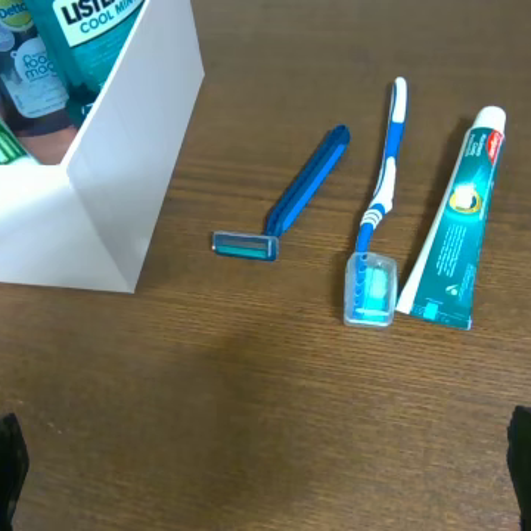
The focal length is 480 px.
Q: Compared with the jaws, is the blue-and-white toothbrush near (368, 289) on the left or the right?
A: right
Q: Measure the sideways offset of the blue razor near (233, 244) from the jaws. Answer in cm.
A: left by 1.2
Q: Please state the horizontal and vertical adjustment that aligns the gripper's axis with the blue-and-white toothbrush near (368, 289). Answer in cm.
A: right by 5.4, then down by 3.6
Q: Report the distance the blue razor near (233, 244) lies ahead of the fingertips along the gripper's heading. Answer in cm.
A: 17.0
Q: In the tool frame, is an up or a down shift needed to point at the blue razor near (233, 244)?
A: down
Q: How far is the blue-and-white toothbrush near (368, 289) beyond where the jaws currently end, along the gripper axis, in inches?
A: 5.2
